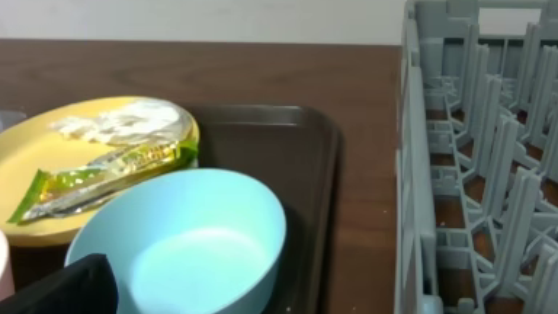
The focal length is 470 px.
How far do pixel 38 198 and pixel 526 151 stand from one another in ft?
1.27

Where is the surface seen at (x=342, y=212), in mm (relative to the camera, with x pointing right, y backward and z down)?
(47, -345, 40)

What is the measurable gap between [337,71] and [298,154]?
16.4cm

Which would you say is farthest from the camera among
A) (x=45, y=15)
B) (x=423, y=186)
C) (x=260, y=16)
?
(x=45, y=15)

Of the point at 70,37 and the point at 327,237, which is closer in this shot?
the point at 327,237

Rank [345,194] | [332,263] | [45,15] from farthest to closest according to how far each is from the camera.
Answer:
1. [45,15]
2. [345,194]
3. [332,263]

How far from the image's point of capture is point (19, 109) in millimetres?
519

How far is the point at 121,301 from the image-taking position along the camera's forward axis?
0.950 feet

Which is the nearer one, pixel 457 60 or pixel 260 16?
pixel 457 60

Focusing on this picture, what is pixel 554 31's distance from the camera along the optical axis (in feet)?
1.32

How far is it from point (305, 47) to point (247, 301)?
41.1 cm

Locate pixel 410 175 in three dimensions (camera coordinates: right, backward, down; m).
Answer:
(0.067, -0.232, 0.009)

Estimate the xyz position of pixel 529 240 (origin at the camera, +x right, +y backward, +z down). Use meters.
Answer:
(0.160, -0.286, 0.054)

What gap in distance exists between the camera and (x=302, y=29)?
58.8 cm

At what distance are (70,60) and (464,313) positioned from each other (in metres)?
0.55

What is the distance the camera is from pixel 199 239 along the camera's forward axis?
0.32 metres

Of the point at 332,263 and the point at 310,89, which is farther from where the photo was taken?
the point at 310,89

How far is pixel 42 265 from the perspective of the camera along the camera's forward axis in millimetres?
336

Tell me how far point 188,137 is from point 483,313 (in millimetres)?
253

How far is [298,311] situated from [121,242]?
11.4 cm

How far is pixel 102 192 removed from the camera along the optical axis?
361 mm

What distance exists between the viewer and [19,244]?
1.123 feet

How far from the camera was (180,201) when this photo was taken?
0.32 m
